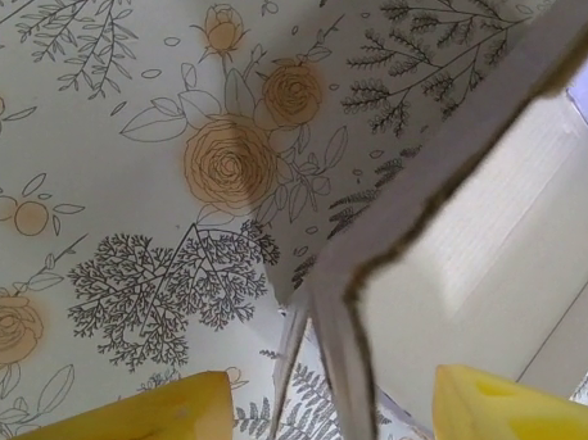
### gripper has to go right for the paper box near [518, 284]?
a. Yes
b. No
a

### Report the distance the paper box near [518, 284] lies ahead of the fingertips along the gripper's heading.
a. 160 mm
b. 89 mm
a

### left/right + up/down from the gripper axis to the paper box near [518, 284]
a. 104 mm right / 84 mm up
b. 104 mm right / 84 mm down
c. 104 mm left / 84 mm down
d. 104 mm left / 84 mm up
b

